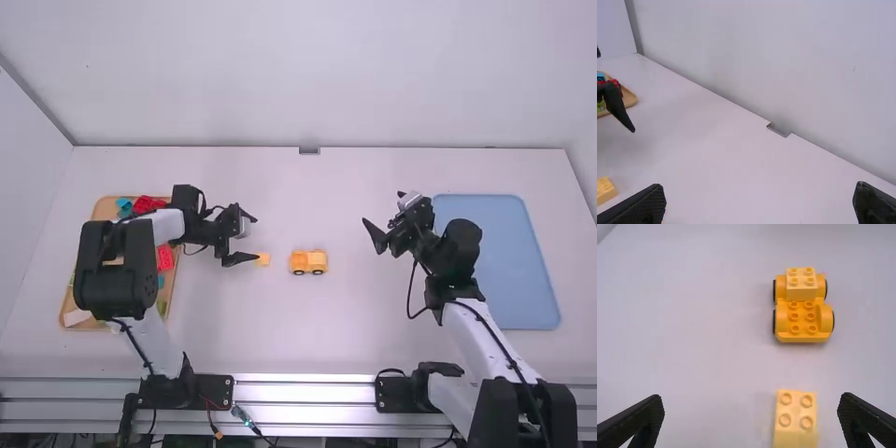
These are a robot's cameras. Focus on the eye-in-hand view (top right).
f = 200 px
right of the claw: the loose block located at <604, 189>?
nope
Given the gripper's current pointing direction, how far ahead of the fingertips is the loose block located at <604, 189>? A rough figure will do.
6 inches
